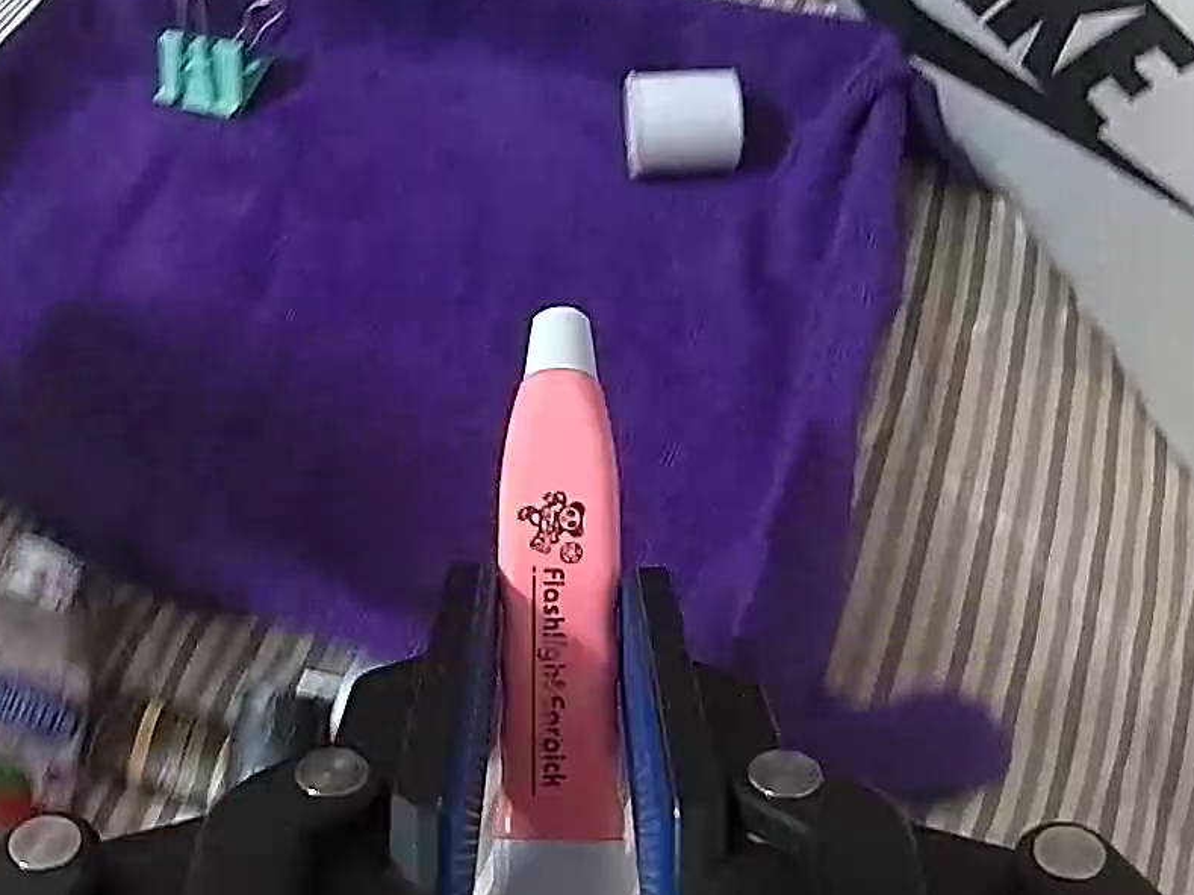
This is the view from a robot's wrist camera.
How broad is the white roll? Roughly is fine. 3cm
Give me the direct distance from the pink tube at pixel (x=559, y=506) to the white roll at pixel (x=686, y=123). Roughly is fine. 17cm
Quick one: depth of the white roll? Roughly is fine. 26cm
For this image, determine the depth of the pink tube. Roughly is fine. 12cm
